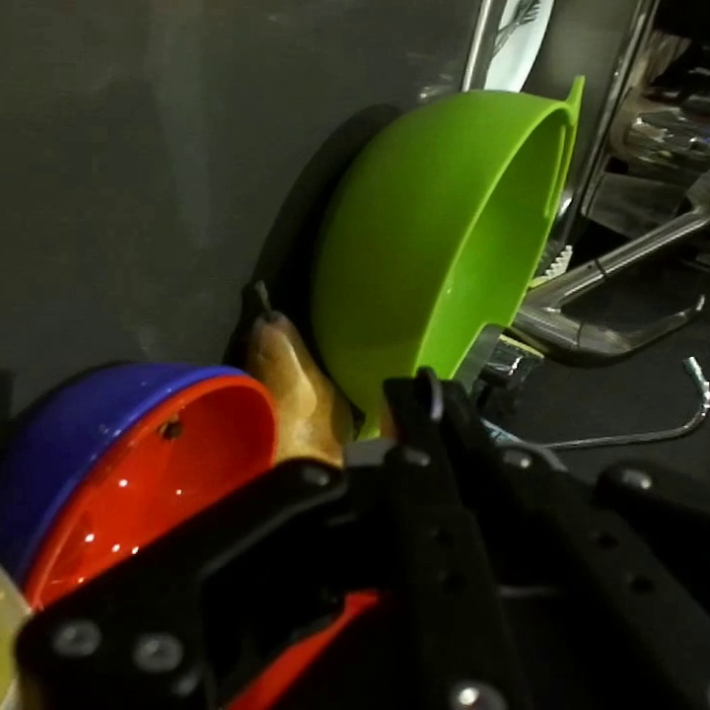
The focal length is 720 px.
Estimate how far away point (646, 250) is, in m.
0.80
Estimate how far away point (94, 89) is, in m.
0.22
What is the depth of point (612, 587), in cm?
8.8
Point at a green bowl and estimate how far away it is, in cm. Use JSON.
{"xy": [439, 220], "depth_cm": 28.9}
